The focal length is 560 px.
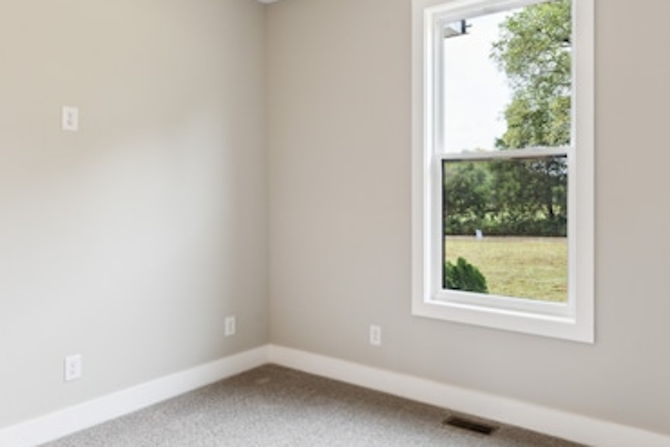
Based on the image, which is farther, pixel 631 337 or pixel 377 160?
pixel 377 160

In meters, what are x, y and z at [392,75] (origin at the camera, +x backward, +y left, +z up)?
(-3.25, -0.34, 0.88)

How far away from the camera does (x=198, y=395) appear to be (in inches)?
133

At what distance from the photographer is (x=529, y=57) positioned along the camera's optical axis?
2.82 m

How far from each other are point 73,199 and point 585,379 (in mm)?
2658

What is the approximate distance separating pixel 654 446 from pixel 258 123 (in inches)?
115

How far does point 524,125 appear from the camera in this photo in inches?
112

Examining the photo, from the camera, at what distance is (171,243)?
336cm

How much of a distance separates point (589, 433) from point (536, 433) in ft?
0.82

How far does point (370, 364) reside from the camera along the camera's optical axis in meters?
3.45

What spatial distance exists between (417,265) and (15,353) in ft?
6.70

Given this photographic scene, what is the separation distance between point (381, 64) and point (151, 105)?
135 centimetres

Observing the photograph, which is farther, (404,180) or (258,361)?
(258,361)

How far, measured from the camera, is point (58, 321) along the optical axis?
2872 millimetres

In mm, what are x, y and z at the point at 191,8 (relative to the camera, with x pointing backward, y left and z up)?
(-3402, 867, 1311)

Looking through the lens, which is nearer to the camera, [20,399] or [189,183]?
[20,399]

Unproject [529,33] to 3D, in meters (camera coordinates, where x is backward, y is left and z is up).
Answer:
(-2.81, -1.01, 0.99)

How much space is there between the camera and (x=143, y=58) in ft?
10.4

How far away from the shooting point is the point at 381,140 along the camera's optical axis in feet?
10.9

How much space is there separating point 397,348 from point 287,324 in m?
0.90

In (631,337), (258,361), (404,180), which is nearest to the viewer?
(631,337)

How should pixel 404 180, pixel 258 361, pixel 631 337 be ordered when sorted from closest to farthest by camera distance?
pixel 631 337
pixel 404 180
pixel 258 361

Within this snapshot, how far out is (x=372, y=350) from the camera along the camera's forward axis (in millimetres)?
3444
